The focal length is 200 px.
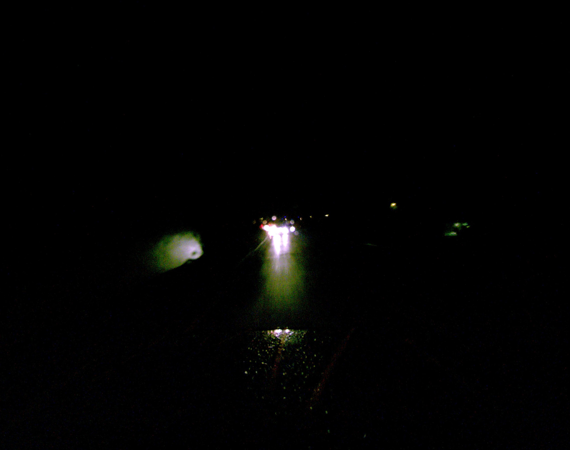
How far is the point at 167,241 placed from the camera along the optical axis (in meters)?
6.78

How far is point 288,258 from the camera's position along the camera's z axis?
32.9 ft

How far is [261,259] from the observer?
9870 mm

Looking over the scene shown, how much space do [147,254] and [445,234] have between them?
7637 cm

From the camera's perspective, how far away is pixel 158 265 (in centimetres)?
597

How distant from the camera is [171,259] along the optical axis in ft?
22.3

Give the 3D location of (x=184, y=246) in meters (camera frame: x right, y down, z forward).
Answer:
(-4.11, 0.77, 8.12)

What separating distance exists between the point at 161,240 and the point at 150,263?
3.28 feet

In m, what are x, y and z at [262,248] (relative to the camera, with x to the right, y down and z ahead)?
(-1.65, 1.54, 14.27)

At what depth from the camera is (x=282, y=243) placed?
1801cm

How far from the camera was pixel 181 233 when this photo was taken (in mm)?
7861

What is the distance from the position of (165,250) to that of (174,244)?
739 mm

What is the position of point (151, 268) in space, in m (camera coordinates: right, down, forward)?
(-3.73, 1.16, 5.56)

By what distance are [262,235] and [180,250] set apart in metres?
21.9

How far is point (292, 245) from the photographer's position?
15.0 metres

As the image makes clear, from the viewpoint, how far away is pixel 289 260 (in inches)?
371
